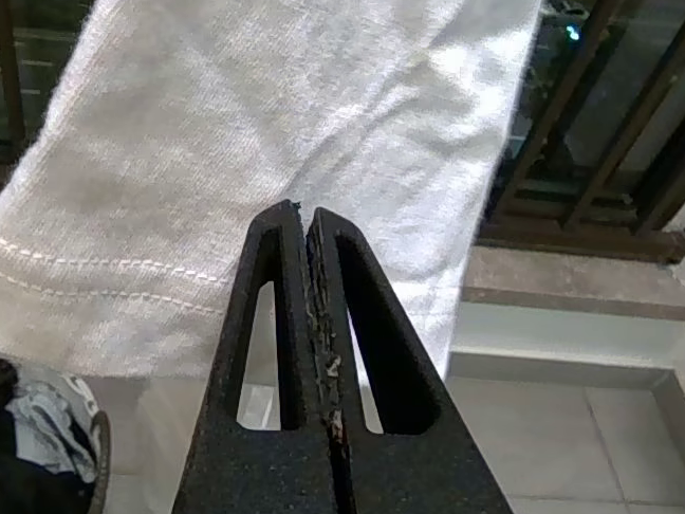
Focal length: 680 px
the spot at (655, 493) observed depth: 125.0 centimeters
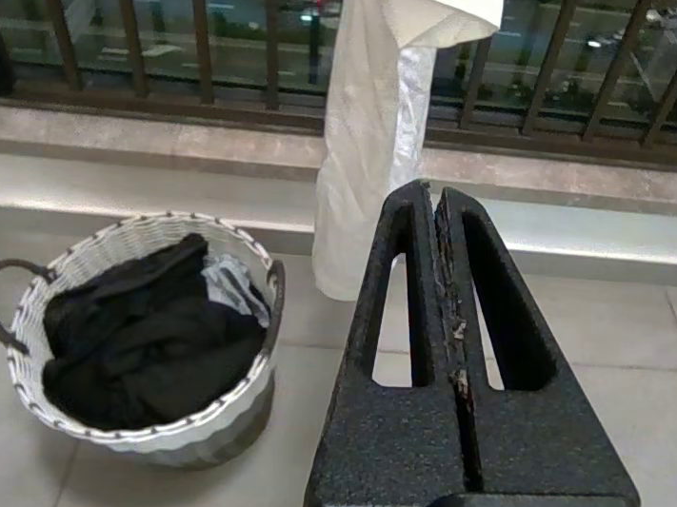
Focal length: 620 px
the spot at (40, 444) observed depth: 109.0 centimeters
